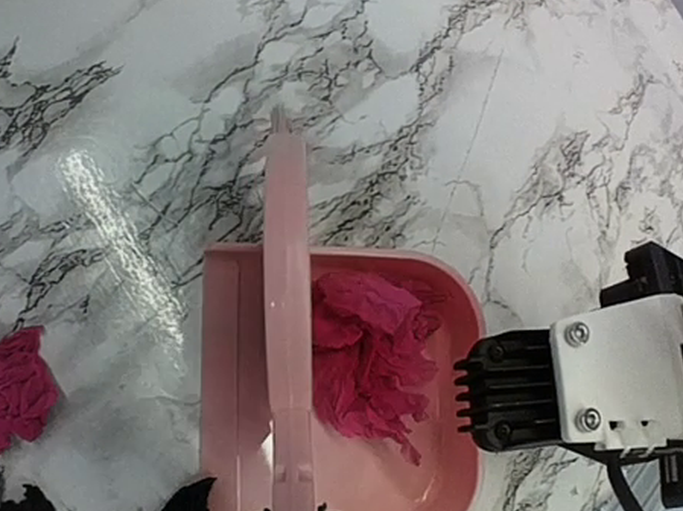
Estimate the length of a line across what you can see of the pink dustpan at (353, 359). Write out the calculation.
Actual size ≈ 11.9 cm
Opposite edges: (202, 357), (453, 361)
Size in the image = √((453 - 202)² + (361 - 357)²) = 251 px
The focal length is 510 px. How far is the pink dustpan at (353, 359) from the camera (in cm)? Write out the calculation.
Depth = focal length × actual size / size in the image = 510 × 11.9 / 251 = 24.2 cm
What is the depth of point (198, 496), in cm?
20.2
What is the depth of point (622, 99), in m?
0.335
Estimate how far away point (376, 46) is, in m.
0.271
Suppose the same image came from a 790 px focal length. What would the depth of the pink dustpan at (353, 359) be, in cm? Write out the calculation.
Depth = focal length × actual size / size in the image = 790 × 11.9 / 251 = 37.5 cm
